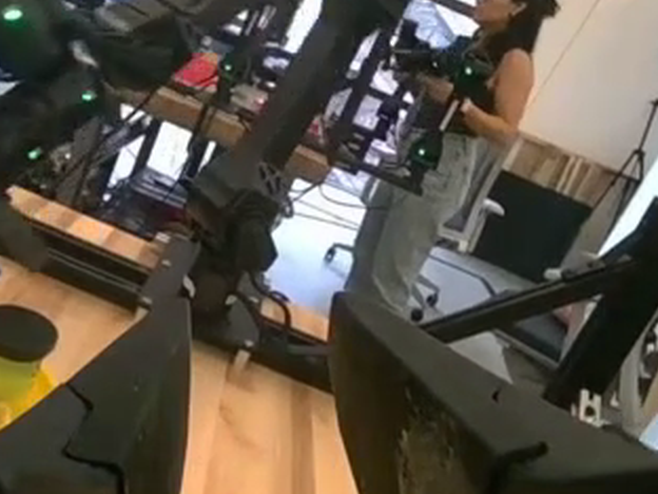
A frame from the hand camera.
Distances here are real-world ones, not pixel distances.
**Question:** Can you measure the spot at pixel column 180, row 1 to the spot at pixel column 568, row 241? Round it. Don't use digits.
**Answer:** four hundred three centimetres

**Question:** Tell me the distance from the camera to the spot at pixel column 224, row 96. Round it. Don't use digits.
**Answer:** one hundred ninety-one centimetres

**Question:** Can you tell how far the spot at pixel column 9, row 140 is from the camera? Round it. Don't use digits.
**Answer:** forty-four centimetres

**Question:** depth of the spot at pixel column 180, row 1
Round it. Don't use digits.
**Answer:** fifty-one centimetres

**Question:** The spot at pixel column 334, row 20 and the spot at pixel column 568, row 241: how much farther off is the second one? Round it. Don't use digits.
**Answer:** three hundred sixty-three centimetres

**Question:** For this photo, is the spot at pixel column 173, row 140 or the spot at pixel column 443, row 425 closer to the camera?
**Answer:** the spot at pixel column 443, row 425

